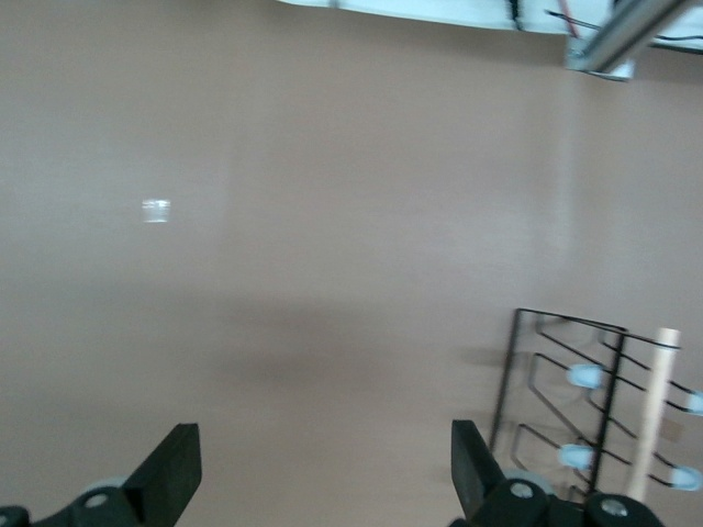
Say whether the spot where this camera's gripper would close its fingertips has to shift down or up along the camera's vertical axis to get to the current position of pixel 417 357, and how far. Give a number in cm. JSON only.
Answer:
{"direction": "down", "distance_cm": 4.8}

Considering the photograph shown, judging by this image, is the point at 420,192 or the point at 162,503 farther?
the point at 420,192

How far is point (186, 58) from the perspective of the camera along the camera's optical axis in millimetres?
535

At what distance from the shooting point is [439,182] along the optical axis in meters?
0.522

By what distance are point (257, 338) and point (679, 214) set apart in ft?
1.760

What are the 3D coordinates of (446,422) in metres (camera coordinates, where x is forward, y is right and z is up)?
(0.527, 0.114, -0.191)

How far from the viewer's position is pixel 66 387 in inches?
21.64

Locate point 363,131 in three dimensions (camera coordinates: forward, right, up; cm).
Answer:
(52.5, 1.0, 16.9)

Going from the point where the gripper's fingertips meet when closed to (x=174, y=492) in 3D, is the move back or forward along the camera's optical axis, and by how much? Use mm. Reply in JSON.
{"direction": "back", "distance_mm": 36}

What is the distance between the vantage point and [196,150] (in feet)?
1.759

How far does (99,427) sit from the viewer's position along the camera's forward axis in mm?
549

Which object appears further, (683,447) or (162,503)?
(683,447)

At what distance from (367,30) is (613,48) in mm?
276

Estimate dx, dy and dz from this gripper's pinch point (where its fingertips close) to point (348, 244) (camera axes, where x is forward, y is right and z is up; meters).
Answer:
(0.365, 0.003, 0.092)

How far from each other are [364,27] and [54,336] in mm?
559

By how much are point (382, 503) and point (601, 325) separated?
0.347 metres

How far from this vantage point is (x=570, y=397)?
1.699 ft

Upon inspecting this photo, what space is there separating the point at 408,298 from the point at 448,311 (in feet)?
0.172

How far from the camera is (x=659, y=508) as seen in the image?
51.6cm

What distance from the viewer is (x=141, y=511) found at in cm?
11.0

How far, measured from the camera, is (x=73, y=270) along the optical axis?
0.547 meters

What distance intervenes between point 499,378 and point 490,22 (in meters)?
0.431

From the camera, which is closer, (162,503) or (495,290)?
(162,503)

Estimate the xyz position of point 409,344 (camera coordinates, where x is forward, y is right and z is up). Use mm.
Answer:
(527, 67, -94)

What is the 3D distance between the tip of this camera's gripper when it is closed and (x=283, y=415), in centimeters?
40.0
